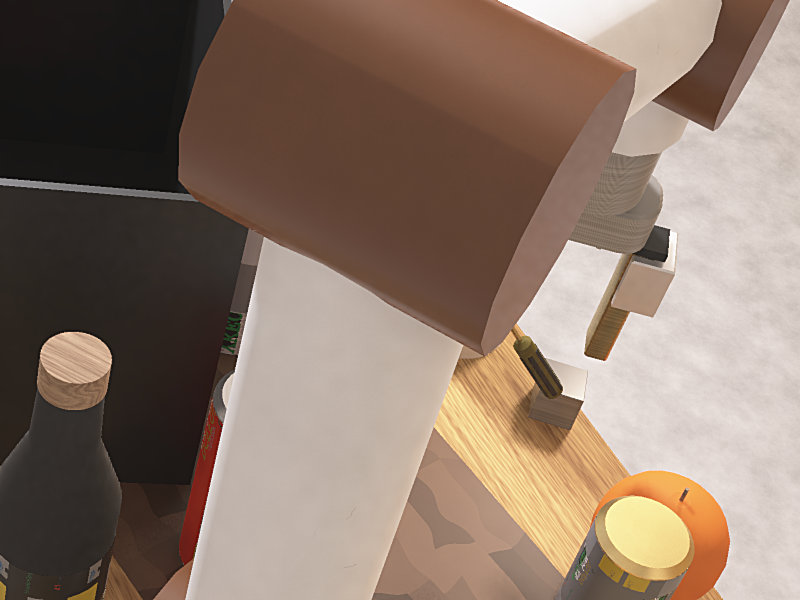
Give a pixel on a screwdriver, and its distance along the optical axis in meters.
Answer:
[537,366], 0.933 meters

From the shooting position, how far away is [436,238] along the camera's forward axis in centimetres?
42.7

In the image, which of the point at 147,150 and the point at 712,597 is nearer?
the point at 712,597

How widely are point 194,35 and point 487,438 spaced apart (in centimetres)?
31.6

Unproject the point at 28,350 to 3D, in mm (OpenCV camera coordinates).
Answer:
(-195, 26, 859)

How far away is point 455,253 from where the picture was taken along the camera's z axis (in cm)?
42.6

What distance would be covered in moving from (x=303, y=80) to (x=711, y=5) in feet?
0.949

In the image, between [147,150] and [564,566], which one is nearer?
[564,566]

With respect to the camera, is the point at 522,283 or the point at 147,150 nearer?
the point at 522,283

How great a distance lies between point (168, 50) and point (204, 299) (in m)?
0.301

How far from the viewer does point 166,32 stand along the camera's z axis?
108.4 cm

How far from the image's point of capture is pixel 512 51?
43.1 cm

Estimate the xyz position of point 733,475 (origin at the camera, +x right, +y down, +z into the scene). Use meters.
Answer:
(0.410, 0.216, 2.014)

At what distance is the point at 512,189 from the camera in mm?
417

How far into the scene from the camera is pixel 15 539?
29.16 inches

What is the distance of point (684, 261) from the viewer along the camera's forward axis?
2.291 m

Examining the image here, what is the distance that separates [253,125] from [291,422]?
115 mm

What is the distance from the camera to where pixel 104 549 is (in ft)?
2.506
